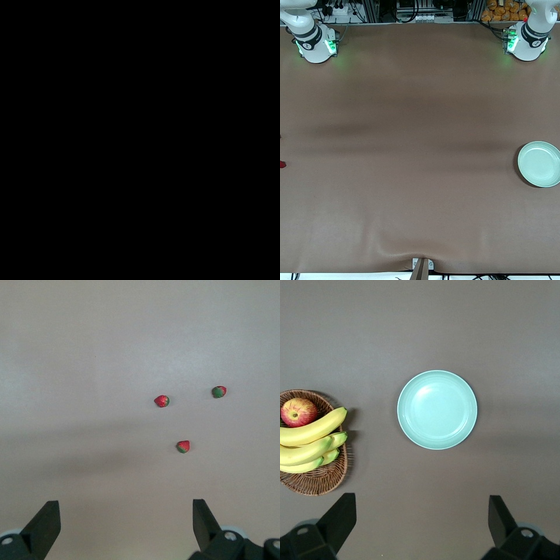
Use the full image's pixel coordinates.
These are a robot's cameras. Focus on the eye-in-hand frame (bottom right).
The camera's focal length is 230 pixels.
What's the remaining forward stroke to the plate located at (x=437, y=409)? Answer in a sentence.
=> It's 42.3 centimeters.
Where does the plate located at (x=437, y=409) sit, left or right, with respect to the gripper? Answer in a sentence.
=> I'm going with right.
